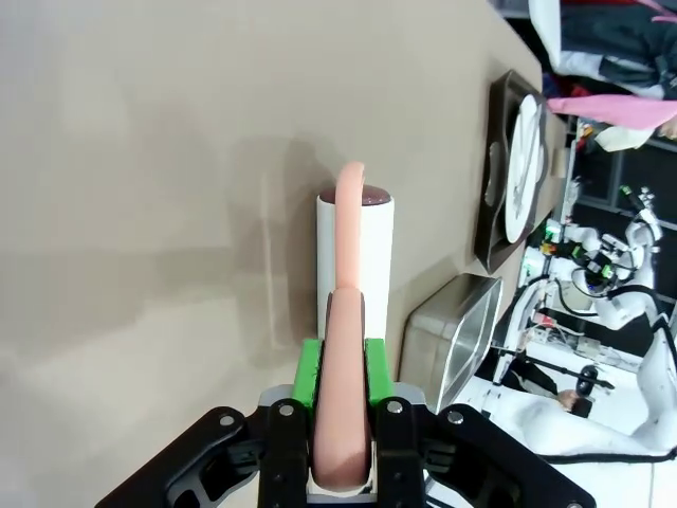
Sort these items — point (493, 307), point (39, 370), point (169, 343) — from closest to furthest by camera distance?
1. point (39, 370)
2. point (169, 343)
3. point (493, 307)

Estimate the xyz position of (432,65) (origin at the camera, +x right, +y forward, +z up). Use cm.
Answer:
(8.3, 30.2, 17.1)

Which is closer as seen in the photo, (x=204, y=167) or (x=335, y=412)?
(x=335, y=412)

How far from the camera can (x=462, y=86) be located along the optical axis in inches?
14.38

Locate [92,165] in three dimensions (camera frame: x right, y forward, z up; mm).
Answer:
(-91, 120, 35)

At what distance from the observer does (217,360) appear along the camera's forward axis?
194 millimetres

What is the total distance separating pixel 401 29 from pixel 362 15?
0.051 metres

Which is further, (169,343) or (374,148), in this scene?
(374,148)

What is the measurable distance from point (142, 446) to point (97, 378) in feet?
0.164

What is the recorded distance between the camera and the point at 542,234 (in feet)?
6.869

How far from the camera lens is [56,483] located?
12.3cm

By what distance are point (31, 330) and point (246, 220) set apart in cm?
11.5

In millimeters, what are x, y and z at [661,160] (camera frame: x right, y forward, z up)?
(3487, 2973, 1072)

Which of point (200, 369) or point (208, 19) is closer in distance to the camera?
point (208, 19)

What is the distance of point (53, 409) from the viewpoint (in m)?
0.121

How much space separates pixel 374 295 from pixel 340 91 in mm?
125

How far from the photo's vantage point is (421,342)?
14.40 inches

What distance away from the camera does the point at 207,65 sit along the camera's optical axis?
0.147 m

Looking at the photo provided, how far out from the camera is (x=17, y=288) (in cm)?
10.4

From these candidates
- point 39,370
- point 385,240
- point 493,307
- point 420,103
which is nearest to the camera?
point 39,370

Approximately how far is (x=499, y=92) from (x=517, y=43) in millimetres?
207

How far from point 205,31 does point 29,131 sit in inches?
3.37

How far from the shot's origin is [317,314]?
0.840ft
